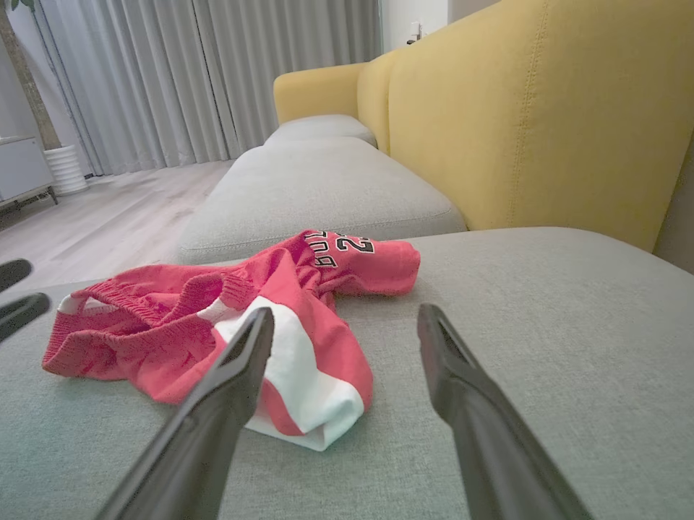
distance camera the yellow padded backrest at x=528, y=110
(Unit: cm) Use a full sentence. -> The z-distance from the camera to the yellow padded backrest at x=528, y=110 is 53.8 centimetres.
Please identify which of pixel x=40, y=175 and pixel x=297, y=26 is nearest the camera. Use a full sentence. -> Of pixel x=40, y=175 and pixel x=297, y=26, the camera is closer to pixel x=40, y=175.
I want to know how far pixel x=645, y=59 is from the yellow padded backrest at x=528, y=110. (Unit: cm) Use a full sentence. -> Going straight from pixel x=645, y=59 to the yellow padded backrest at x=528, y=110 covers 16.4 centimetres.
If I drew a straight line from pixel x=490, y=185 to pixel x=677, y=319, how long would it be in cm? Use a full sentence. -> The 3D distance between pixel x=490, y=185 and pixel x=677, y=319 comes to 39.0 centimetres.
